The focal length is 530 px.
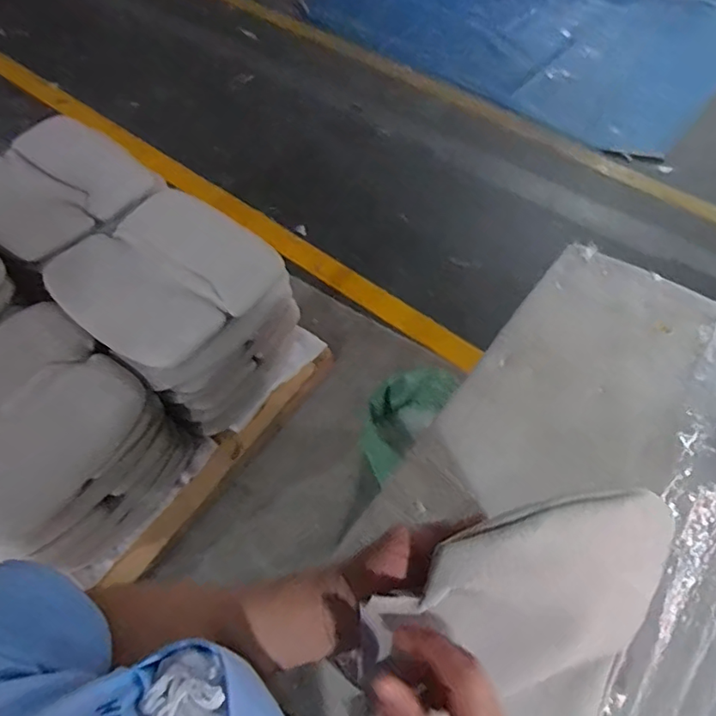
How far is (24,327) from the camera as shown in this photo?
3.878 ft

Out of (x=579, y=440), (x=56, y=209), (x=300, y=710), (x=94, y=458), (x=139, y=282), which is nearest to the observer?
(x=300, y=710)

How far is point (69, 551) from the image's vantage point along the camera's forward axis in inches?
44.77

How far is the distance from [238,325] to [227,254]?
9.25 inches

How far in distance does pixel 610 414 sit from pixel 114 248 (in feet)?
3.79

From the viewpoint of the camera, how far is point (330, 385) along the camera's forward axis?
164.8 cm

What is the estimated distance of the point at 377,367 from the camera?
167.1cm

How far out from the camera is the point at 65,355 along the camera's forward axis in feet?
3.79

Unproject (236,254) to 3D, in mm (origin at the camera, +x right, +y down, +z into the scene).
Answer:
(-313, -266, 1367)

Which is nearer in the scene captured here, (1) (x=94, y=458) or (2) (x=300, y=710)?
(2) (x=300, y=710)

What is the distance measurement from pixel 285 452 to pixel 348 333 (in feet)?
1.34

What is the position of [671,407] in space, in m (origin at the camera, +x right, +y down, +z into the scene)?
(0.492, 0.077, 0.832)

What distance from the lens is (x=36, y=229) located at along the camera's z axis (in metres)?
1.44

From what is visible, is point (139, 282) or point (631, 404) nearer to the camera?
point (631, 404)

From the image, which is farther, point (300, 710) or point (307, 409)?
point (307, 409)

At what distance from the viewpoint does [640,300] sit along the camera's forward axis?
0.96 m

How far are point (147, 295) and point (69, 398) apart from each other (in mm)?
290

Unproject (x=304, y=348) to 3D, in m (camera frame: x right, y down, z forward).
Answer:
(-0.164, -0.030, 1.627)

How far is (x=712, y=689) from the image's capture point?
0.64m

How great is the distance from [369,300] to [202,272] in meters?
0.75

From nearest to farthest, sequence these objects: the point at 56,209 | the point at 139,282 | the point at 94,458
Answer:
the point at 94,458
the point at 139,282
the point at 56,209

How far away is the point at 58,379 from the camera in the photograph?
113.6cm

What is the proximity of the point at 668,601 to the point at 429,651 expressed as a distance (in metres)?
0.51
